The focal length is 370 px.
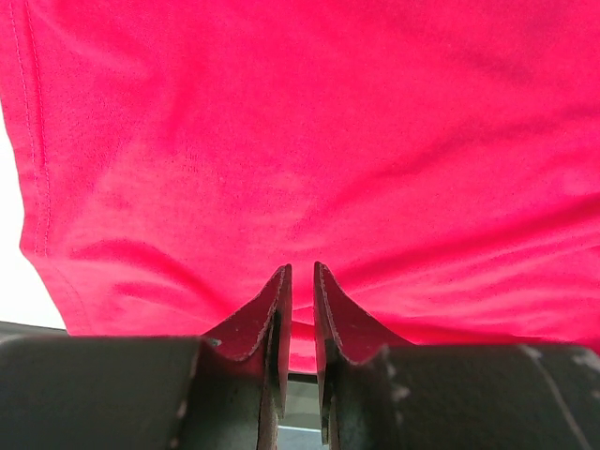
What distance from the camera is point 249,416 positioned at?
0.063 meters

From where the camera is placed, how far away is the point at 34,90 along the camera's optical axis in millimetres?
169

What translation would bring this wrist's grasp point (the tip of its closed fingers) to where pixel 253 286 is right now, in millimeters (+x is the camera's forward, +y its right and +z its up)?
(115, -35, -25)

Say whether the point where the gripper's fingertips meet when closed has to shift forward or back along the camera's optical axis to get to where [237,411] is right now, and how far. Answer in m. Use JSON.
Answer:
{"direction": "back", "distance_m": 0.092}

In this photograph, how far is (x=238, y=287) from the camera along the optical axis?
0.266 m

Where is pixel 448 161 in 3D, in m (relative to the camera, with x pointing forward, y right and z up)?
(0.188, 0.074, 0.033)

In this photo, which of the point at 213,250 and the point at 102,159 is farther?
the point at 213,250

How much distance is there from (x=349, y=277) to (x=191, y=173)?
122 millimetres

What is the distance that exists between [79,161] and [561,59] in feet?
0.769

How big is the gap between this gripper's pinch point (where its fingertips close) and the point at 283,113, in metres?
0.077

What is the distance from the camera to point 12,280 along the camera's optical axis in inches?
10.66

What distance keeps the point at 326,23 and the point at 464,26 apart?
0.055 m

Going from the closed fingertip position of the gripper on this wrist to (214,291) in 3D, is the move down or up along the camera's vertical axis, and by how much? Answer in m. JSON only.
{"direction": "down", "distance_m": 0.029}

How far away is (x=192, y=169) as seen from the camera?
0.198 meters

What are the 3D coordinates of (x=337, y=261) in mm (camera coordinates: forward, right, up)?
(240, 21, -23)

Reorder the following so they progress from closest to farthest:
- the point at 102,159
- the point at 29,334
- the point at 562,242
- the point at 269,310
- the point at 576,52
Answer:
the point at 269,310 < the point at 576,52 < the point at 102,159 < the point at 562,242 < the point at 29,334

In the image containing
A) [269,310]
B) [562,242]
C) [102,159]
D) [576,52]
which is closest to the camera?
[269,310]

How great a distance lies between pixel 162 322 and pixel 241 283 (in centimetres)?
9.2

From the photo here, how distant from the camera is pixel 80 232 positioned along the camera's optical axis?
23.0cm

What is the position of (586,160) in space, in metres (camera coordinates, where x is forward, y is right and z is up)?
(0.182, 0.141, 0.033)

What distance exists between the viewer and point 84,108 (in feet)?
0.573

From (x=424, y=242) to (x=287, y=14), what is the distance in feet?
0.485

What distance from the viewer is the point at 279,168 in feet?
0.640

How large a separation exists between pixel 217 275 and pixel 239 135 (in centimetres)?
11.2

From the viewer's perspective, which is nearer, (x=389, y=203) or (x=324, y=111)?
(x=324, y=111)

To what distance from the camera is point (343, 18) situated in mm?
146

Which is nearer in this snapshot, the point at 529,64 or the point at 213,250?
the point at 529,64
